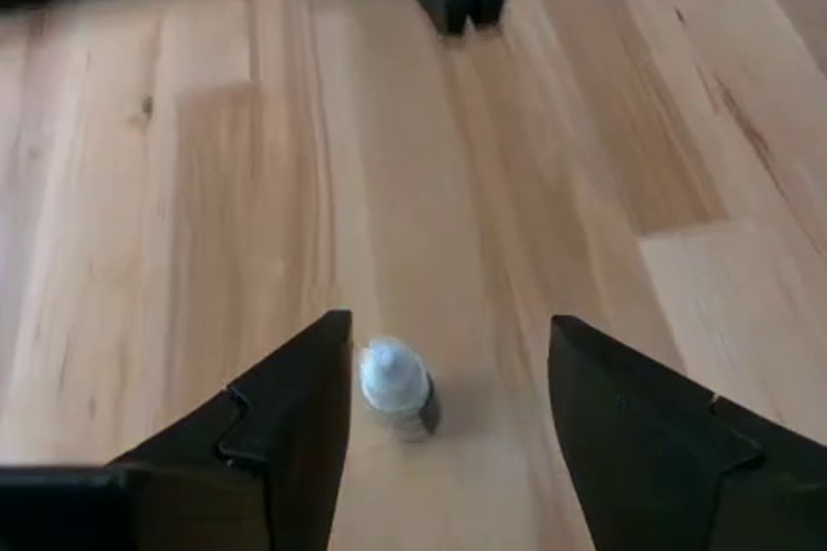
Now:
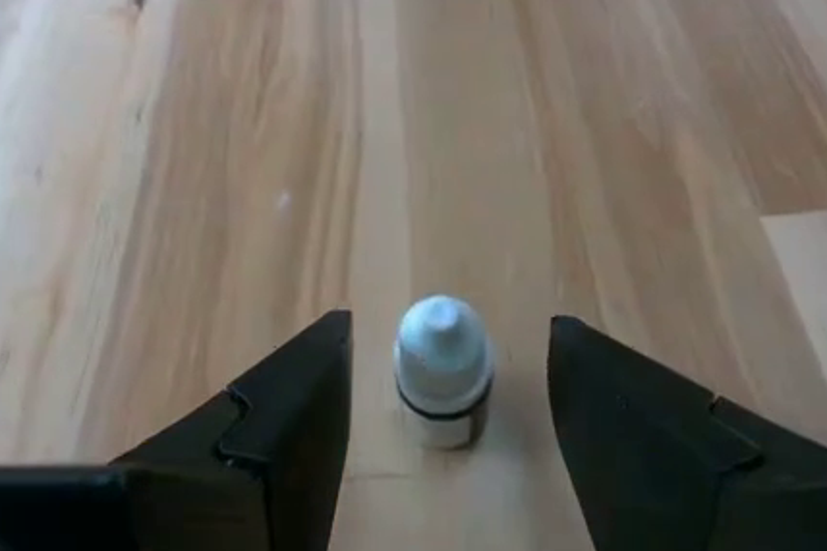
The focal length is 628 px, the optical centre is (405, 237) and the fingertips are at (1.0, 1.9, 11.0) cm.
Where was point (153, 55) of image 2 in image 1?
[166, 157]
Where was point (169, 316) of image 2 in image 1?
[207, 367]
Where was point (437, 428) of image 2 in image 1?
[400, 426]
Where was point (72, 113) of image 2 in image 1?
[110, 213]
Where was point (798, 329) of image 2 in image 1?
[663, 324]
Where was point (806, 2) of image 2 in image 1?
[673, 51]
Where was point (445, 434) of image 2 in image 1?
[406, 431]
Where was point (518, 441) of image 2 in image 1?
[468, 433]
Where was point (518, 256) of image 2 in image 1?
[458, 287]
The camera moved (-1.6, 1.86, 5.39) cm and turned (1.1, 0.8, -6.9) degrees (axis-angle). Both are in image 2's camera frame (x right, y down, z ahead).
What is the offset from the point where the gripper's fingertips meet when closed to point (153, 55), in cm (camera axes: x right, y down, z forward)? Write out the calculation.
In image 1: (166, 157)
Lens distortion: small
With the camera's turn undone = (166, 157) rotated by (-1.1, -0.8, 6.9) degrees = (167, 140)
Parallax in y = 140 - 55 = 85 px
Pixels from centre = 140 - 237 = -97 px
Depth = (focal length * move down - pixels from centre * move ahead) / parallax = (628 * 1.86 - (-97) * 5.39) / 85 = (1168.08 - (-522.83)) / 85 = 1690.91 / 85 = 19.9 cm
Right of the camera = (x - centre x) * depth / focal length = (153 - 405) * 19.9 / 628 = -8.0 cm
Down from the camera = (y - centre y) * depth / focal length = (55 - 237) * 19.9 / 628 = -5.8 cm
From the fingertips = (right, down, depth) - fingertips = (-8.0, -5.8, 19.9) - (1.0, 1.9, 11.0) = (-9.0, -7.7, 8.9) cm
Would the fingertips close on that exact spot? no
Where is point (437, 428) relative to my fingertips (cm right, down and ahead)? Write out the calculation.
In image 1: (400, 426)
Lens distortion: small
With the camera's turn undone = (400, 426) rotated by (-1.1, -0.8, 6.9) degrees = (368, 437)
Parallax in x = 368 - 437 = -69 px
Pixels from centre = 368 - 405 = -37 px
Depth = (focal length * move right - pixels from centre * move ahead) / parallax = (628 * (-1.6) - (-37) * 5.39) / (-69) = (-1004.8 - (-199.43)) / (-69) = -805.37 / (-69) = 11.7 cm
Right of the camera = (x - centre x) * depth / focal length = (437 - 405) * 11.7 / 628 = 0.6 cm
Down from the camera = (y - centre y) * depth / focal length = (428 - 237) * 11.7 / 628 = 3.6 cm
From the fingertips = (right, down, depth) - fingertips = (0.6, 3.6, 11.7) - (1.0, 1.9, 11.0) = (-0.4, 1.7, 0.7) cm
Would the fingertips close on that exact spot? maybe
